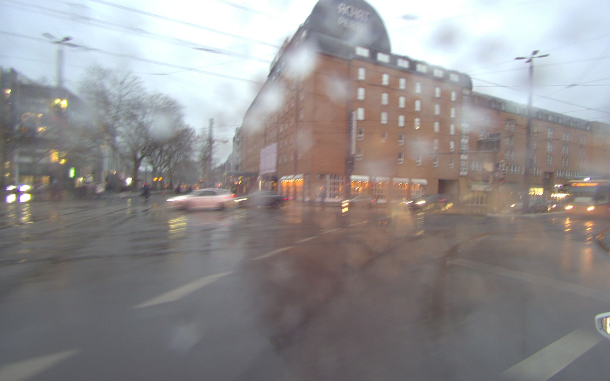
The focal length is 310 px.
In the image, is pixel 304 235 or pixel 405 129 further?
pixel 405 129

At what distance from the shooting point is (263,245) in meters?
7.72

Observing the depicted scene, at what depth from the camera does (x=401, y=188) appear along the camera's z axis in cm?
4900

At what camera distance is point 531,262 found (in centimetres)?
661

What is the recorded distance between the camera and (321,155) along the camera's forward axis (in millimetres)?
42084

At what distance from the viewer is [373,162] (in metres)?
46.1

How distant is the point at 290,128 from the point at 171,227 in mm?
41955

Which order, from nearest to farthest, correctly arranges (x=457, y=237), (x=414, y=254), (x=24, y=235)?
(x=414, y=254)
(x=24, y=235)
(x=457, y=237)

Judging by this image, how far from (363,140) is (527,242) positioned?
36.7m

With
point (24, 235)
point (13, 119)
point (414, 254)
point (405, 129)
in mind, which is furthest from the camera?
point (13, 119)

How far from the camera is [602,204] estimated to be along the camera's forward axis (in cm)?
2372

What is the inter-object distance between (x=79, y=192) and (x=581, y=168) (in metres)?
97.9

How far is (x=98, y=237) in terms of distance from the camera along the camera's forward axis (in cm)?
795

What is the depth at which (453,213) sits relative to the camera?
24.1 m

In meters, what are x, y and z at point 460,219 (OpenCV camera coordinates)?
(11.71, 1.94, 23.87)

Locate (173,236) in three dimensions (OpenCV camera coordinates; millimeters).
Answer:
(-3713, 1166, 8703)

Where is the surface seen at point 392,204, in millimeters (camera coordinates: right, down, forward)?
(13144, 1815, 48303)

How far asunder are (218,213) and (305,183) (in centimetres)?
2352

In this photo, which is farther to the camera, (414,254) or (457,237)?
(457,237)

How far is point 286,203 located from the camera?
2701 cm

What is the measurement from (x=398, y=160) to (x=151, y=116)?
42.7 m

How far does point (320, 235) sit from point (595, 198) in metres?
25.7

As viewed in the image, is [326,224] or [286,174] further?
[286,174]
